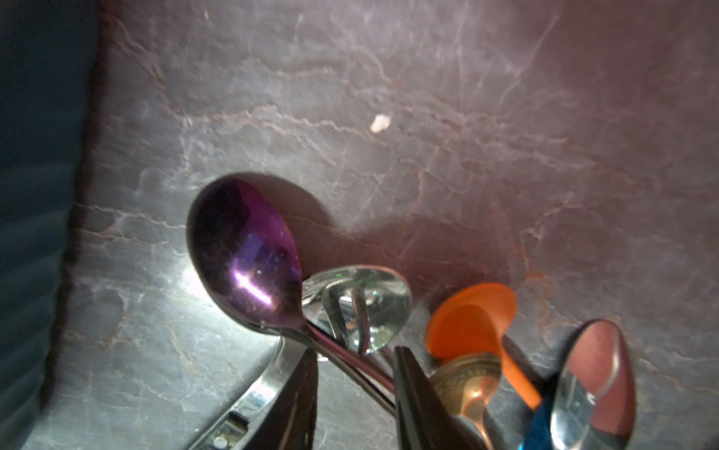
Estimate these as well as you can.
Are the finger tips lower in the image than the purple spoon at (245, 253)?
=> yes
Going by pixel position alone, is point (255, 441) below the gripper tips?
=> yes
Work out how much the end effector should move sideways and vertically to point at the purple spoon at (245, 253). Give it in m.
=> left 0.040m / up 0.037m
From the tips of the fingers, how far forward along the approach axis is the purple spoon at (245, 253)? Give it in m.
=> 0.014m
